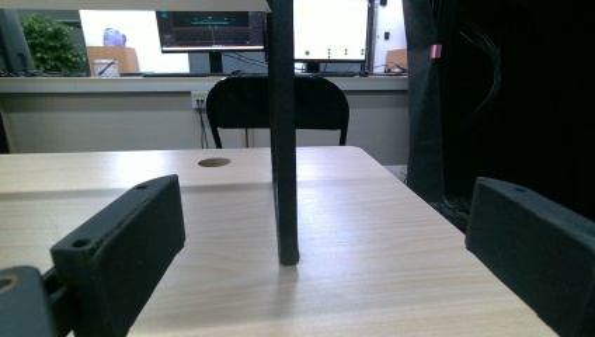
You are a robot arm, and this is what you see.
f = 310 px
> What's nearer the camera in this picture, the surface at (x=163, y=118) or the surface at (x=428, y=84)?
It looks like the surface at (x=428, y=84) is nearer.
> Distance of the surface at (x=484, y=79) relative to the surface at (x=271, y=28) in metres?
Straight line: 1.32 meters.
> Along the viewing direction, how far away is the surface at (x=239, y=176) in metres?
0.41 meters, roughly.
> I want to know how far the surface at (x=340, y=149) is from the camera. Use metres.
About 0.55 meters from the camera.
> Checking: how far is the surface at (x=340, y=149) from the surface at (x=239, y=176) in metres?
Close to 0.21 meters.
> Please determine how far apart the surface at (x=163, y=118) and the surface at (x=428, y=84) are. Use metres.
It comes to 1.24 meters.
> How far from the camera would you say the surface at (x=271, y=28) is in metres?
Close to 0.18 meters.
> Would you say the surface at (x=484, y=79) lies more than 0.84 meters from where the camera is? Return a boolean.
true
